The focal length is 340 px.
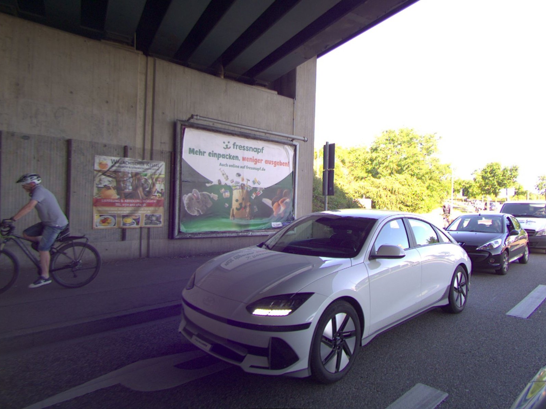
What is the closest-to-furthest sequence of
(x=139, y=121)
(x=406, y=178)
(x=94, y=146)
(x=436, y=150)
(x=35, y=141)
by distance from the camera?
(x=35, y=141) → (x=94, y=146) → (x=139, y=121) → (x=406, y=178) → (x=436, y=150)

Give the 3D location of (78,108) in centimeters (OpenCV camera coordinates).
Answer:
(-393, -188, 691)

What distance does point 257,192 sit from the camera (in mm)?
9527

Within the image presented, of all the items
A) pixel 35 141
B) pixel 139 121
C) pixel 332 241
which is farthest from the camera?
pixel 139 121

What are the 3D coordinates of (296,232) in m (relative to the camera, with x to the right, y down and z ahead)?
(0.29, 0.35, 4.29)

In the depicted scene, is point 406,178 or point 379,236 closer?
point 379,236

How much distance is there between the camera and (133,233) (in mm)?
7619

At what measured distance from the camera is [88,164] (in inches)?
277

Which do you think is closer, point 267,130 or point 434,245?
point 434,245

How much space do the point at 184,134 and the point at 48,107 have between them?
270 centimetres

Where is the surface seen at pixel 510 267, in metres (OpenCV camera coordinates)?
(5.62, 1.42, 7.90)

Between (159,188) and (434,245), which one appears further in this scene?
(159,188)

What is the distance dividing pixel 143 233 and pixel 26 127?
2.94 metres

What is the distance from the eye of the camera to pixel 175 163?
26.6ft

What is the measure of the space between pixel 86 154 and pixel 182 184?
2060mm

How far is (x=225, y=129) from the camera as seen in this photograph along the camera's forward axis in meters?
8.85

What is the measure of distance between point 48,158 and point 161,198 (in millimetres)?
2311

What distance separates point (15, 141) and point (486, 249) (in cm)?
994

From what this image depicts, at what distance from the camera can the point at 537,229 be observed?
1129 centimetres

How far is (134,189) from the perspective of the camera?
7570 millimetres

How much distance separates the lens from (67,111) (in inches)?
267

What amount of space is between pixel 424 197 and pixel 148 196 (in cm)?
4614

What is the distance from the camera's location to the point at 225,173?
883cm
